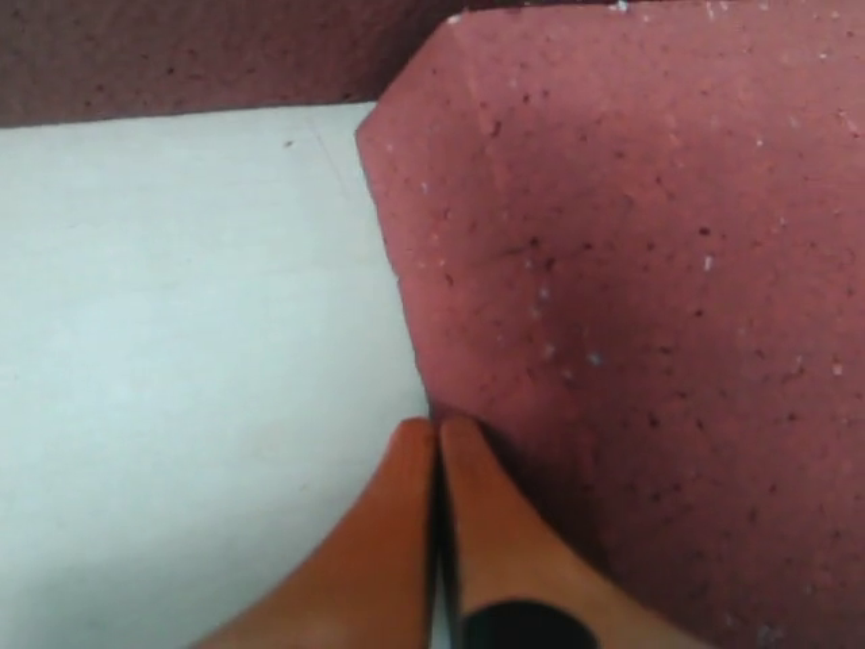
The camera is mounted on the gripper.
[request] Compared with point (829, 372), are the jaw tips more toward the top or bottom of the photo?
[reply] Bottom.
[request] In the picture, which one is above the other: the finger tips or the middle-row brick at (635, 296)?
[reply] The middle-row brick at (635, 296).
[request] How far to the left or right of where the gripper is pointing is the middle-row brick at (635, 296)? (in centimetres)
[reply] Right: 3.0 cm.
